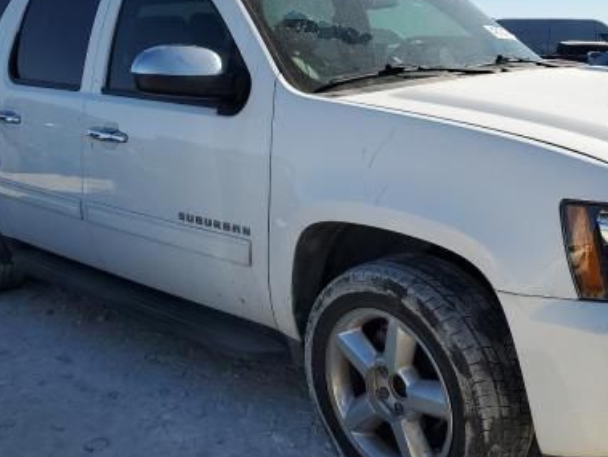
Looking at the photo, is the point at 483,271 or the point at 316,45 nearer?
the point at 483,271

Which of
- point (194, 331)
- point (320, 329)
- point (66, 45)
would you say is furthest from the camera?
point (66, 45)

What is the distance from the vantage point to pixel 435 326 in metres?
2.56

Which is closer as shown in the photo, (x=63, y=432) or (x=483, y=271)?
(x=483, y=271)

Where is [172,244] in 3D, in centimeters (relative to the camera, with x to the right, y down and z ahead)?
(-54, 7, 355)

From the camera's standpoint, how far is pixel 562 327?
2.27 meters

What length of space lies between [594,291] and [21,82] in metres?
3.34

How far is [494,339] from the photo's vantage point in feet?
8.30

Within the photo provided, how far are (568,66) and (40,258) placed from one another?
2.89 m

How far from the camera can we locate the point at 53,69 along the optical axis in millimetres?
4293

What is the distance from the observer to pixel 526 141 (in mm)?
2383

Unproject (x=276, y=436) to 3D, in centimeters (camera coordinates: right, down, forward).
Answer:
(-10, 82, 334)

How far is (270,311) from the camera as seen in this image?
324 cm

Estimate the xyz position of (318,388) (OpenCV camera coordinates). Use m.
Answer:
(0.05, 0.57, 3.05)

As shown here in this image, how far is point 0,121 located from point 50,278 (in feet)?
2.96

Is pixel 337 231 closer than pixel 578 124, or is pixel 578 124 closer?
pixel 578 124

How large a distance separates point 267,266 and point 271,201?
261 millimetres

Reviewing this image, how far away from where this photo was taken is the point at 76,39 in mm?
4158

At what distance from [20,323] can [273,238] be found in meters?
2.35

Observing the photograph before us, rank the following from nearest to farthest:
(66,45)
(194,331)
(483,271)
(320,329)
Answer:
(483,271)
(320,329)
(194,331)
(66,45)

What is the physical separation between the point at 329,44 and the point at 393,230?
99cm

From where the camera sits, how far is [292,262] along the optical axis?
10.00ft

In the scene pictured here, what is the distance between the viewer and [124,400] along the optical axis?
12.4 ft
